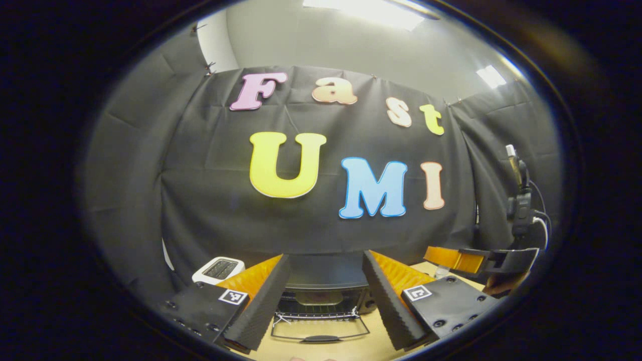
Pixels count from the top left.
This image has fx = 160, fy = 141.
the surface at (221, 168) observed depth: 64 centimeters.
closest to lens, the surface at (387, 271) or the surface at (342, 82): The surface at (387, 271).
the surface at (233, 127) camera depth: 67 centimeters.
measured depth of the surface at (389, 149): 78 centimeters.
the surface at (403, 161) depth value: 78 centimeters.
